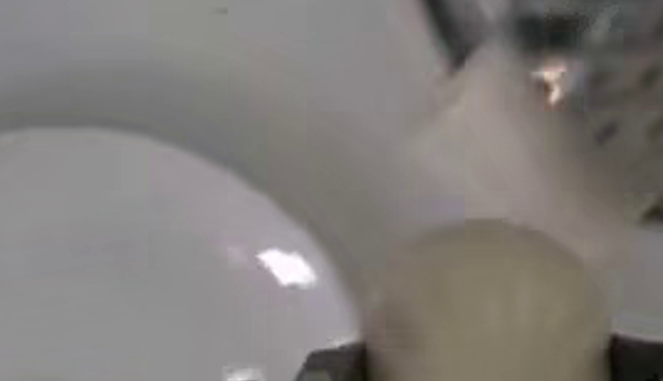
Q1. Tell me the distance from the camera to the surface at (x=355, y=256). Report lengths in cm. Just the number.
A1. 47.9

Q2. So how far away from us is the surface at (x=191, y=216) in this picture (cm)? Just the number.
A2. 45.1

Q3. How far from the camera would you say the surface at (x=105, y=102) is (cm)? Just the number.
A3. 46.1

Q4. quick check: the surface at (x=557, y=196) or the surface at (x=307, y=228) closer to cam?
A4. surface at (x=557, y=196)

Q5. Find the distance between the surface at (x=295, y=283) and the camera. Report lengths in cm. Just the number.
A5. 45.7

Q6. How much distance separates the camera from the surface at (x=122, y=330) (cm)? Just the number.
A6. 46.3

